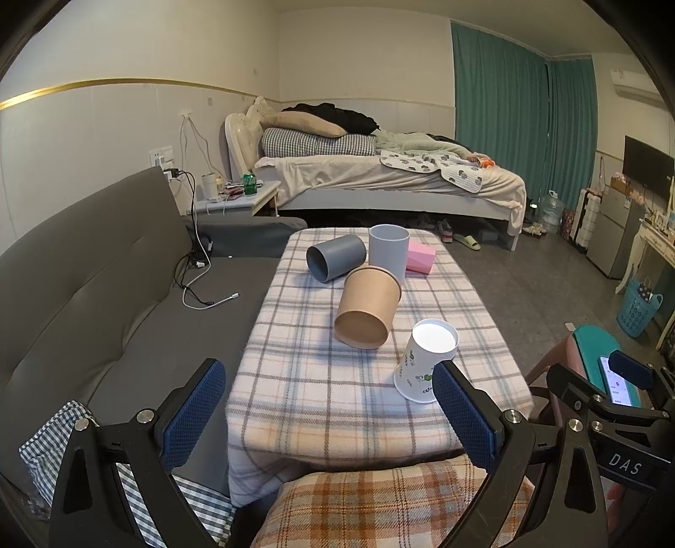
The distance between the camera and the surface at <196, 121> comes out to four feet.
The distance between the camera and the surface at <441, 113> comes out to eight feet.
The distance between the lens and the surface at <427, 154> is five feet.
The range from the camera to the surface at <274, 206> is five feet.
The surface at <418, 160> sits five feet from the camera.
Of the surface at <142, 155> and the surface at <460, 307>, the one with the larger depth is the surface at <142, 155>.
Taking depth into account, the surface at <196, 121> and the surface at <460, 307> are five feet apart.
The surface at <418, 160> lies at a distance from the surface at <274, 206> of about three feet.
